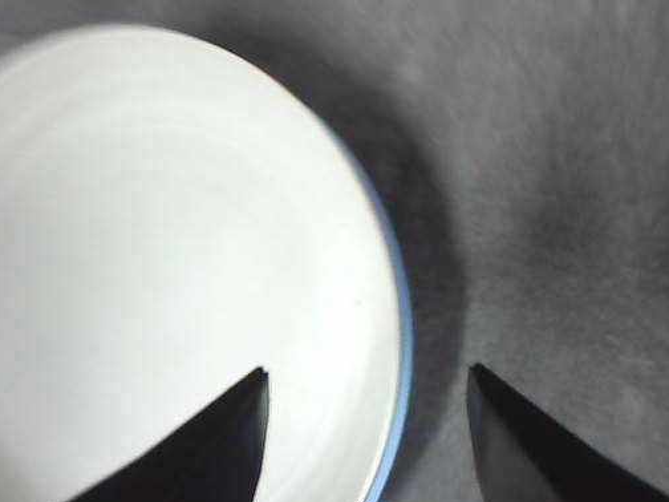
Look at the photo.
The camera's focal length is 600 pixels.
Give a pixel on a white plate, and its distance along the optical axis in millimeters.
(157, 286), 231 mm

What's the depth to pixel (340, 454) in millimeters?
Estimated at 192 mm.

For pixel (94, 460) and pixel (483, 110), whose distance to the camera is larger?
Farther: pixel (94, 460)

